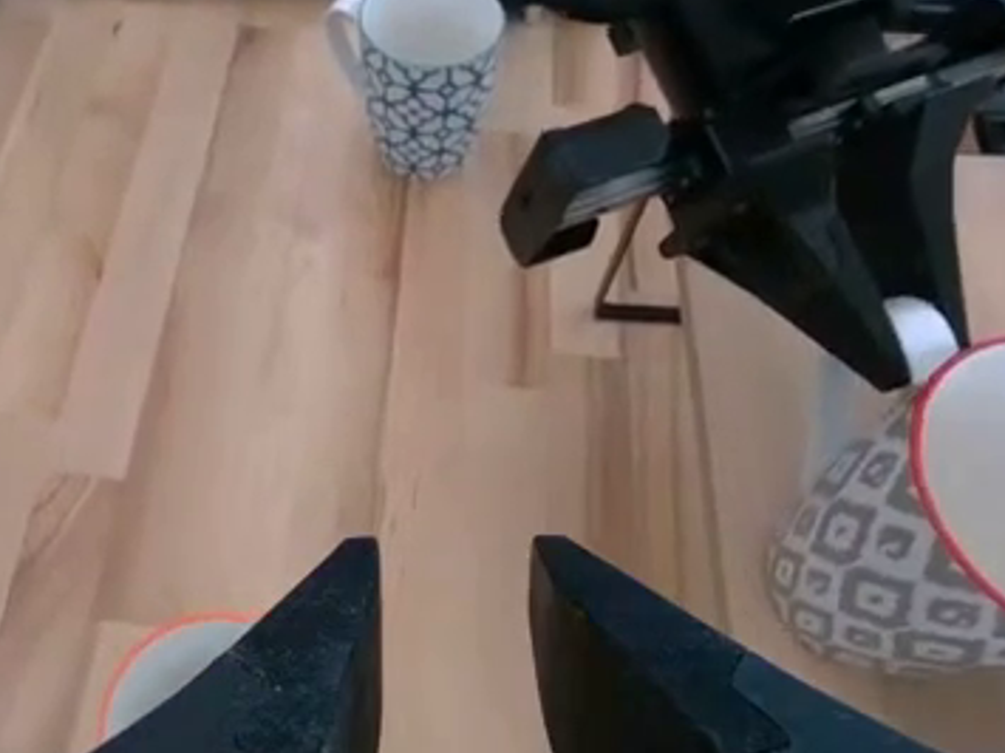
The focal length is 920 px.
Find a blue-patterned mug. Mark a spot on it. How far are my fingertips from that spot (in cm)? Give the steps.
Where the fingertips would meet: pixel (463, 568), depth ≈ 10.9 cm
Blue-patterned mug: pixel (420, 66), depth ≈ 51.0 cm
Forward = object depth − fingertip depth = 51.0 − 10.9 = 40.1 cm
Right of the fingertips ≈ 1.5 cm
Down from the fingertips ≈ -21.2 cm
Total distance = √(forward² + right² + down²) = √(40.1² + 1.5² + (-21.2)²) = 45.4 cm
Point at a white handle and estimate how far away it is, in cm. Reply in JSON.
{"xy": [343, 12], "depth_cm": 54.9}
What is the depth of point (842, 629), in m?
0.287
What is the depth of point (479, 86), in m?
0.536
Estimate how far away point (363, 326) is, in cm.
55.7
